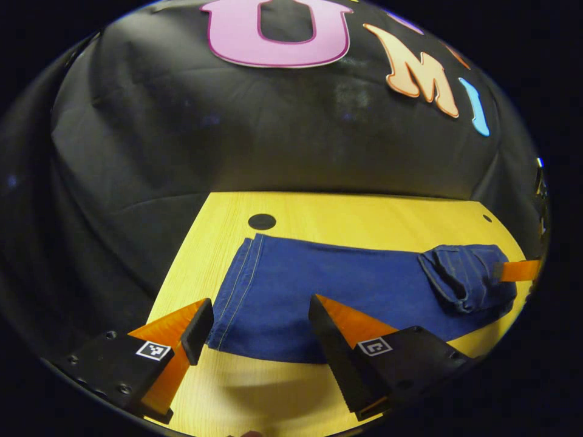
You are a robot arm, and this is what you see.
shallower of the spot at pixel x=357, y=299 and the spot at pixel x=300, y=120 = spot at pixel x=357, y=299
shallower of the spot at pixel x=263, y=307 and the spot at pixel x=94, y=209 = spot at pixel x=263, y=307
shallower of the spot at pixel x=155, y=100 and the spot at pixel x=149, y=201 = spot at pixel x=155, y=100
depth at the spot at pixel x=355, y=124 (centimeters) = 36.5
